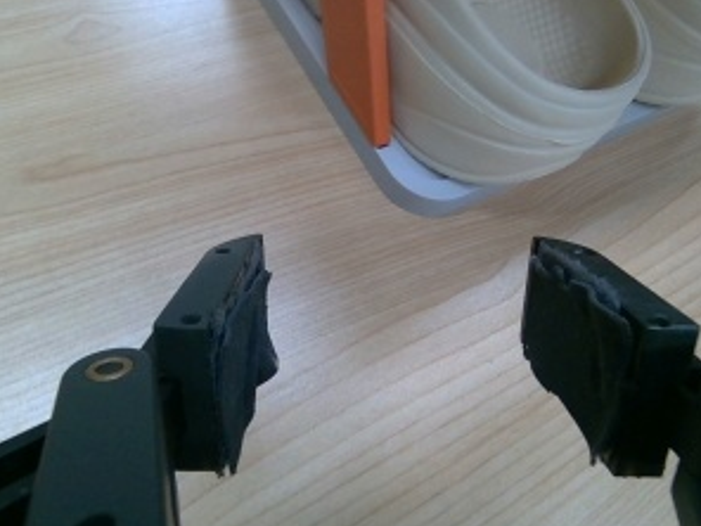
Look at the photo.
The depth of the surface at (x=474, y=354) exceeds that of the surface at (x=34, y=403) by four centimetres.
